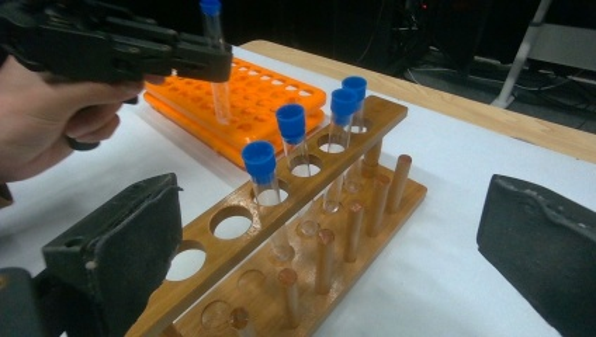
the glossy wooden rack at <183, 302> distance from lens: 13.4 cm
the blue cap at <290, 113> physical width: 1.4 cm
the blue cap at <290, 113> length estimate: 2.1 cm
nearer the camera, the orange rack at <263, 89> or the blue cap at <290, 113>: the blue cap
